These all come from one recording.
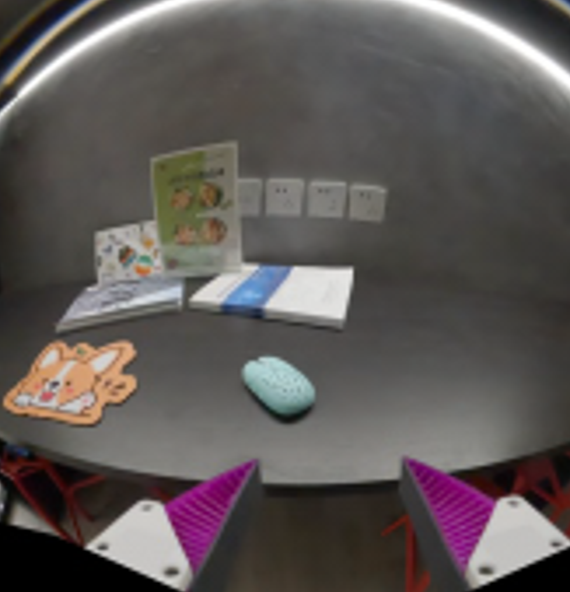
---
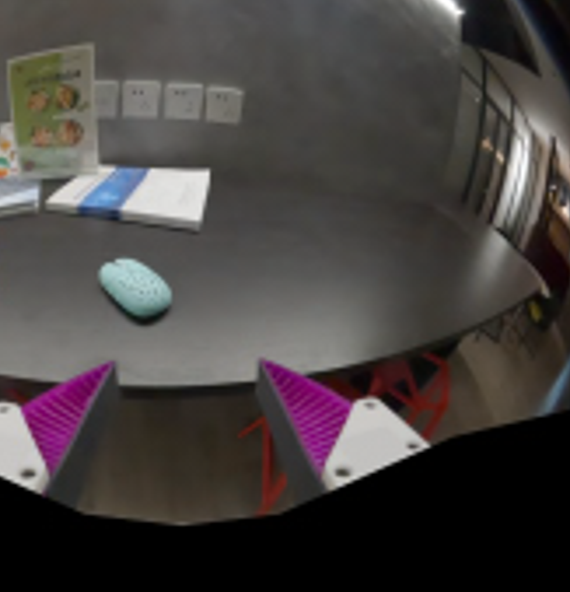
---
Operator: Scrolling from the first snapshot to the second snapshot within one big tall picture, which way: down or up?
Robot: Down
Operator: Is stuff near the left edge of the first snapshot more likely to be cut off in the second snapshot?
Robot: Yes
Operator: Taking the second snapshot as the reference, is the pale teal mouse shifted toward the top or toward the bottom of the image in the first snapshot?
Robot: Toward the bottom
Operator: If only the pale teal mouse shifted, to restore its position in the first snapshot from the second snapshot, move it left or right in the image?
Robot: Right
